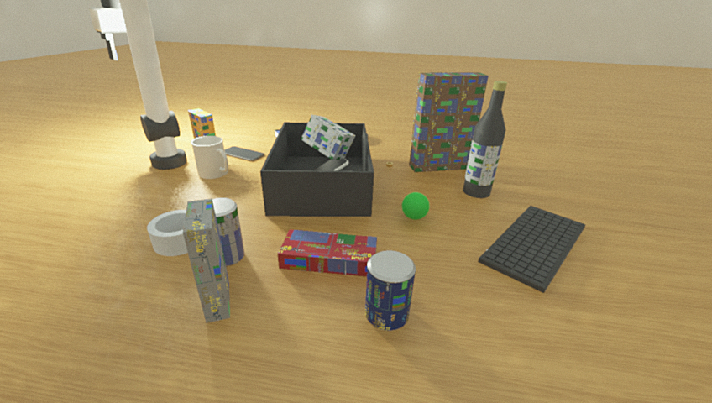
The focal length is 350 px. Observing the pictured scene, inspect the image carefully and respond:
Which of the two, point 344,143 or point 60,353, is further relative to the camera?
point 344,143

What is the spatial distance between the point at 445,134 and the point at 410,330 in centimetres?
66.5

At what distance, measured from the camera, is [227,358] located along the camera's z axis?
0.515m

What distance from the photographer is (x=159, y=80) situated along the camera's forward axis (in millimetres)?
965

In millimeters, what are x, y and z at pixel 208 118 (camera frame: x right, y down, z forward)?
(-438, -246, 1047)

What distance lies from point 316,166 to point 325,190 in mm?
305

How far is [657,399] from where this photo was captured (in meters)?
0.479

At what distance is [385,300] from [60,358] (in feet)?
1.570

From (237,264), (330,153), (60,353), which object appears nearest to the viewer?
(60,353)

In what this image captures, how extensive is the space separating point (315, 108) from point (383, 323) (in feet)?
4.475

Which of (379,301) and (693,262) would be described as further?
(693,262)

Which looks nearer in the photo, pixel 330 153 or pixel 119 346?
pixel 119 346

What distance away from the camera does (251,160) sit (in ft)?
3.741

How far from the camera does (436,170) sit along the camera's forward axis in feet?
3.661

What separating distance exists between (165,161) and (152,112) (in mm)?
147

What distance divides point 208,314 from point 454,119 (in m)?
0.829

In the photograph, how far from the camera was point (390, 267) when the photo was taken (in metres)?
0.535

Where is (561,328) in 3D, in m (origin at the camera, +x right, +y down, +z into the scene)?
(0.338, 0.210, 0.580)

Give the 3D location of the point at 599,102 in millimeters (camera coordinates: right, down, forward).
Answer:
(1385, -562, 2006)

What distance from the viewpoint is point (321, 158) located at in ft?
3.862

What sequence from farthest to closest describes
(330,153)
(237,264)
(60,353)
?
(330,153), (237,264), (60,353)

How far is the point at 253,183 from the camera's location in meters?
1.009

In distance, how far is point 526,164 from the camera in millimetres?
1188
